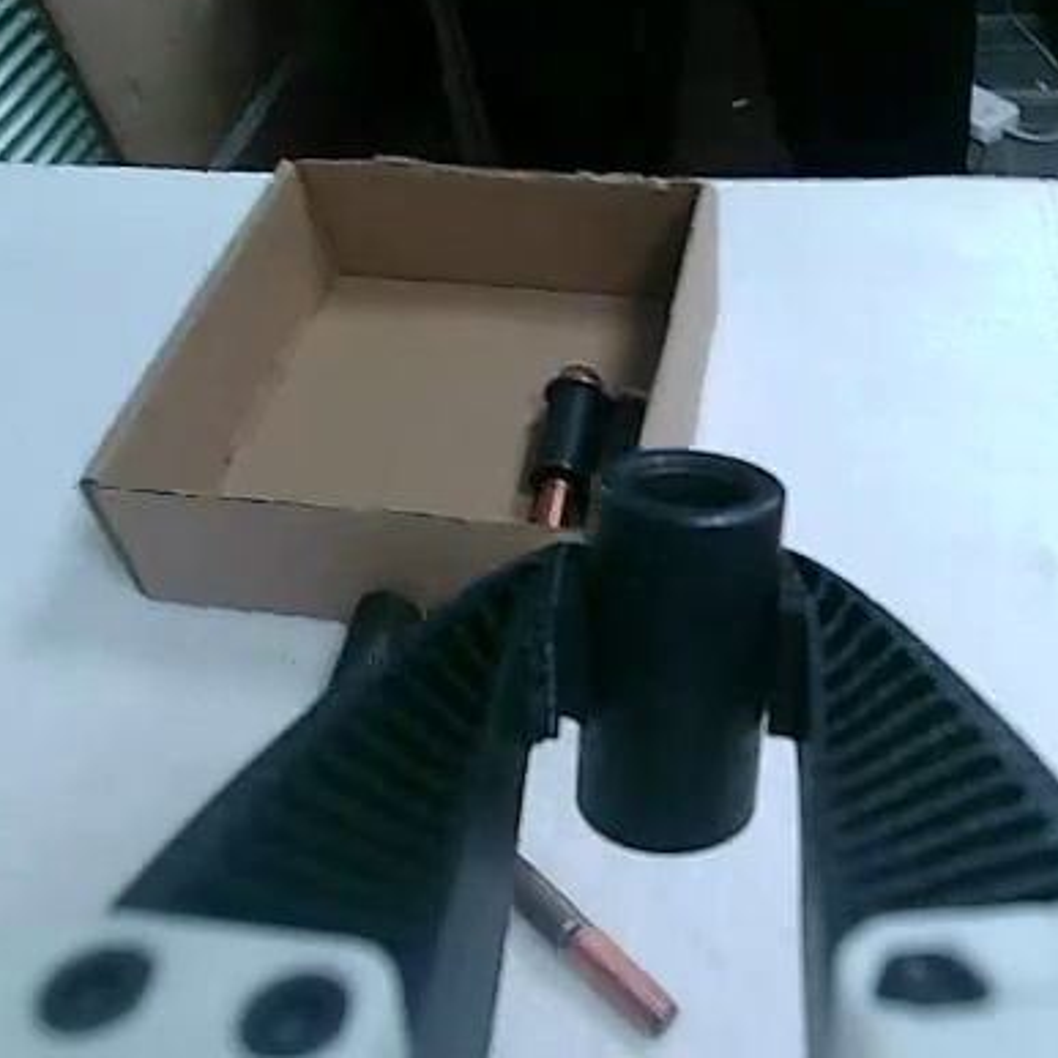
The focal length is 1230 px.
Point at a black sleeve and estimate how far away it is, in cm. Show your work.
Pixel: (676, 701)
Endpoints: (670, 854), (694, 453)
Size in pixels = √((694 − 670)² + (854 − 453)²) = 402 px
Real size ≈ 4.5 cm
Depth = focal length × real size / size in pixels = 1230 × 4.5 / 402 = 13.8 cm
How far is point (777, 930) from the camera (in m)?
0.282
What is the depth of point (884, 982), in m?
0.076
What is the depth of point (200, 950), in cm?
7.7
